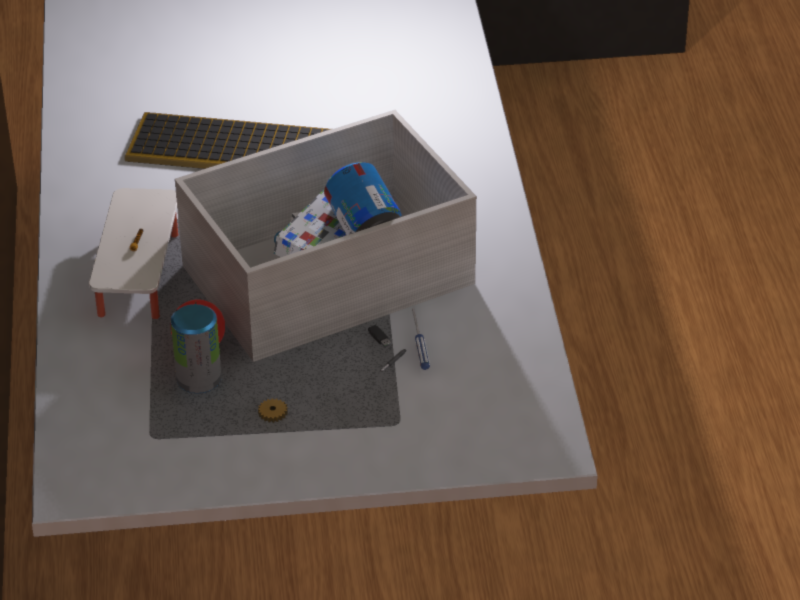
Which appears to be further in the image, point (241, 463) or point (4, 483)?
point (4, 483)

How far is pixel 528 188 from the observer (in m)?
4.618

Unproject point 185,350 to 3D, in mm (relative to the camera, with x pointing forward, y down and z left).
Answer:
(3188, 73, 309)

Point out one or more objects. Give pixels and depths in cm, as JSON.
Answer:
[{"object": "screwdriver", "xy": [421, 346], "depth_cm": 330.0}, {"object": "jar", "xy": [360, 198], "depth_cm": 328.9}]

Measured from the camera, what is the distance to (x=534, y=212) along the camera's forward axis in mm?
4554

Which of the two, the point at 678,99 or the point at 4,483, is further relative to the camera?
the point at 678,99

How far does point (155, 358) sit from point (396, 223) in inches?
16.24

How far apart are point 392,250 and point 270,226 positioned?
281 millimetres

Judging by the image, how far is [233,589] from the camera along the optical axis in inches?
147.92

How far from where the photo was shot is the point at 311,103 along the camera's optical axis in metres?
3.815

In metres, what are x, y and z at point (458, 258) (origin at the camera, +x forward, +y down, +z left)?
(3.382, -0.063, -0.089)

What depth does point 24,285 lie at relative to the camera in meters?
4.389

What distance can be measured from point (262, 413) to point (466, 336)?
13.70 inches

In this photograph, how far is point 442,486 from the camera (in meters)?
3.092

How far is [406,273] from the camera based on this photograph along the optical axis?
334.6cm

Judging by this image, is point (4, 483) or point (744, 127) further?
point (744, 127)

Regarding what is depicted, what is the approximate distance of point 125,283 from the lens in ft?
10.914

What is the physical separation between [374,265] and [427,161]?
22.0 cm
